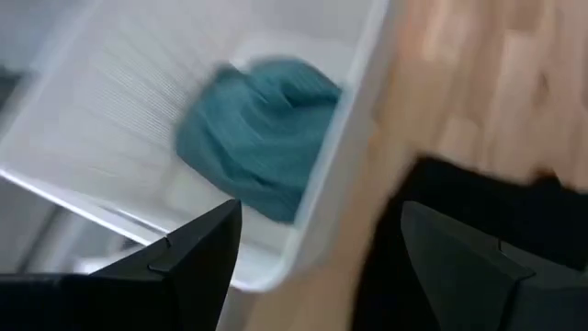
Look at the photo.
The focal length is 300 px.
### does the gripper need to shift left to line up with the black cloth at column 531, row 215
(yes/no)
No

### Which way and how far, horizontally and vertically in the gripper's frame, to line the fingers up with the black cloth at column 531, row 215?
25 centimetres right, 10 centimetres down

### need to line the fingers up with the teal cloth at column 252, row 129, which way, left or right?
Left

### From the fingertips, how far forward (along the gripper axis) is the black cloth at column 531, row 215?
19 centimetres

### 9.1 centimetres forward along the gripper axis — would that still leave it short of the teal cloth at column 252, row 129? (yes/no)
Yes

